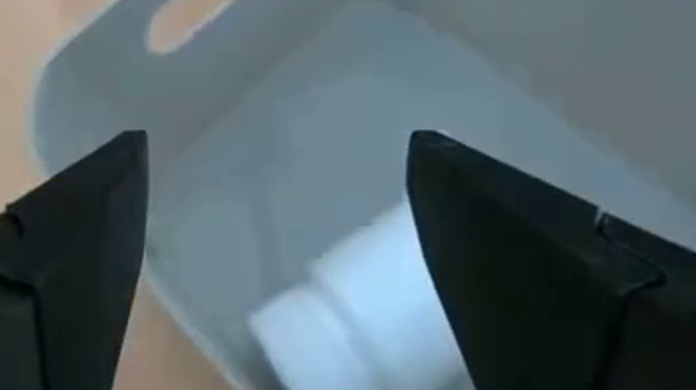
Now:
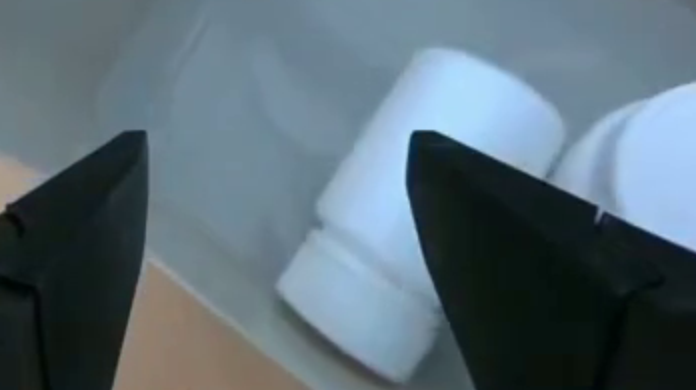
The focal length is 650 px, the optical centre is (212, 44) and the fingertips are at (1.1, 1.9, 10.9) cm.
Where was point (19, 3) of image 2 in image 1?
[131, 74]
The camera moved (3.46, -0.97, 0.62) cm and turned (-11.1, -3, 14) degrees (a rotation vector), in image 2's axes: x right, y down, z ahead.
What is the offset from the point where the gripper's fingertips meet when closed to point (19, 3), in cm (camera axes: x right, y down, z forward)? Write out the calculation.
In image 1: (131, 74)
Lens distortion: small
Without the rotation = (131, 74) rotated by (11.1, 3, -14) degrees = (159, -37)
Shift in x = 159 - 19 = 140 px
Pixels from centre = 159 - 212 = -53 px
Depth = (focal length × move right - pixels from centre × move ahead) / shift = (650 × 3.46 - (-53) × 0.62) / 140 = (2249 - (-32.86)) / 140 = 2281.86 / 140 = 16.3 cm
Right of the camera = (x - centre x) × depth / focal length = (19 - 212) × 16.3 / 650 = -4.8 cm
Down from the camera = (y - centre y) × depth / focal length = (3 - 44) × 16.3 / 650 = -1.0 cm
Offset = (right, down, depth) - fingertips = (-4.8, -1.0, 16.3) - (1.1, 1.9, 10.9) = (-5.9, -2.9, 5.4) cm
Between the fingers? no
